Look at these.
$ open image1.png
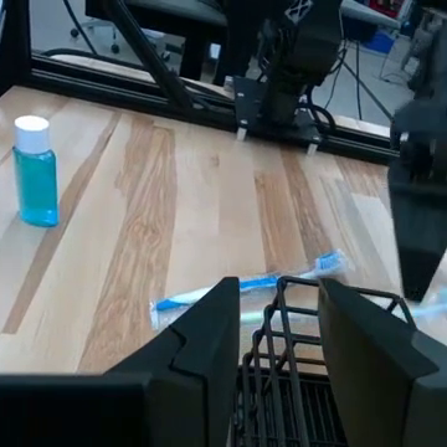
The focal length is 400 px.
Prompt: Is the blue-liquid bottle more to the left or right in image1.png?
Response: Left

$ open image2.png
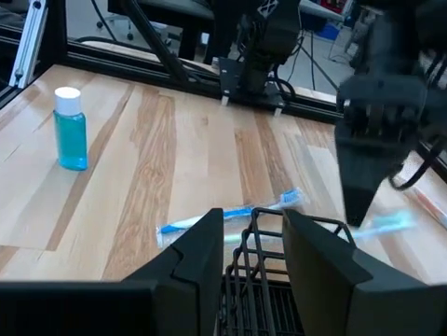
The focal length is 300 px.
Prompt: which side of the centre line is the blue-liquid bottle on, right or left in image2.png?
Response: Left

